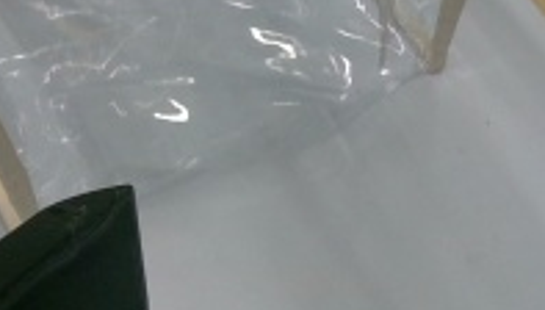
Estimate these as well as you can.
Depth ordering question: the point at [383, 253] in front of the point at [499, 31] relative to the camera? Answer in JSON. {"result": true}
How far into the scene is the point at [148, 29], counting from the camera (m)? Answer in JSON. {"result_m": 0.364}
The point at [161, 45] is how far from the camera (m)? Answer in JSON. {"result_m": 0.360}
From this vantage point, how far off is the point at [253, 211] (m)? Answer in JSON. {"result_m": 0.316}
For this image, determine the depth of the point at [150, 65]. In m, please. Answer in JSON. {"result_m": 0.354}
